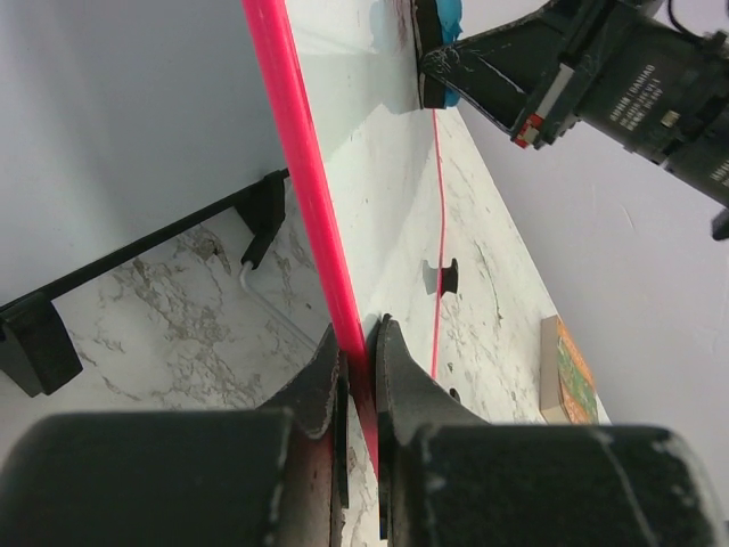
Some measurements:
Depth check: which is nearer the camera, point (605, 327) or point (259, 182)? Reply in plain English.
The nearer one is point (259, 182).
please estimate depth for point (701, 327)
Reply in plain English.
Its depth is about 72.8 cm.
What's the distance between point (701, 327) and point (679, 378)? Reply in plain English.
Just about 9.7 cm.
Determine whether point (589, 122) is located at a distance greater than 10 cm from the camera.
Yes
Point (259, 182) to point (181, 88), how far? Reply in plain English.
Looks like 7.5 cm.
